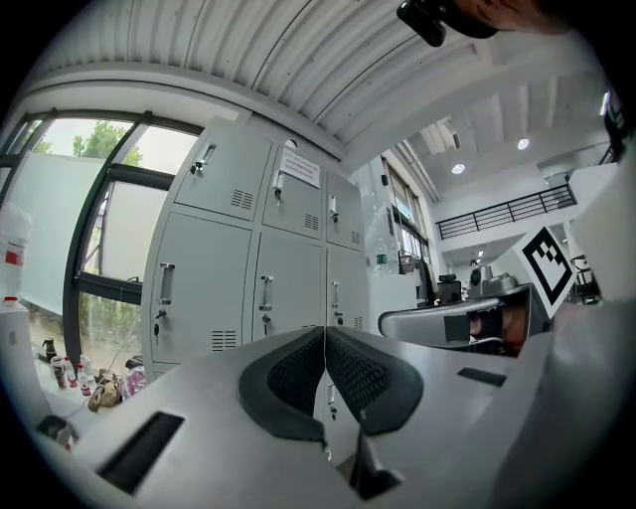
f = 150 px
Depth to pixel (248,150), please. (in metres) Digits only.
0.506

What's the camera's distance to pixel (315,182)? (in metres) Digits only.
0.700

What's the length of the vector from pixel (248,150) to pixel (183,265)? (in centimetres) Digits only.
49.5

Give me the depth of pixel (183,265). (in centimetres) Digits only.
32.7

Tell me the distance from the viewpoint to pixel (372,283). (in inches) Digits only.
31.3

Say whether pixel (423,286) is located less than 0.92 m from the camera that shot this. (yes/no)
No

